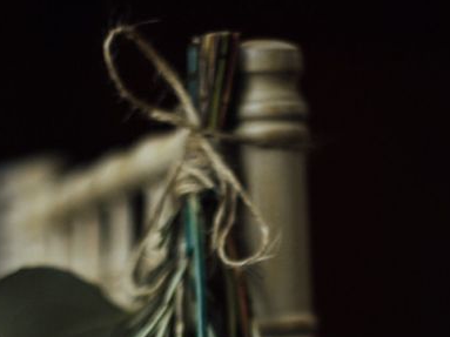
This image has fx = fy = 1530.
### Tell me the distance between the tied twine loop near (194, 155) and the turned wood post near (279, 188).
around 4.0cm

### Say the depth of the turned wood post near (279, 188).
around 63.0cm

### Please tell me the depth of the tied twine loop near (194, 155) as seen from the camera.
around 61.0cm

